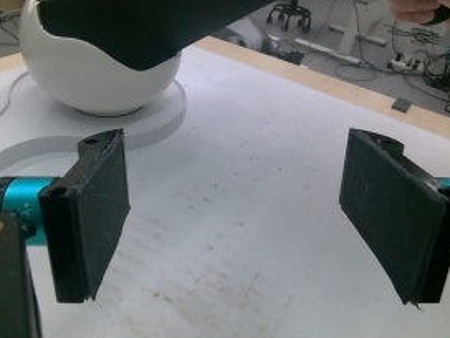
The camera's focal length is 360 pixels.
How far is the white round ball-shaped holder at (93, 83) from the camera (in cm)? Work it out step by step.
Physical size ~ 11.7 cm
Edges: (24, 11), (153, 100)
Size in the image = sqrt((153 - 24)**2 + (100 - 11)**2) = 157 px
Distance from the camera = focal length * physical size / size in the image = 360 * 11.7 / 157 = 26.8 cm
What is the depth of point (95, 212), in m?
0.082
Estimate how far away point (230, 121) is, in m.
0.366
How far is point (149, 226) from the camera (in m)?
0.240
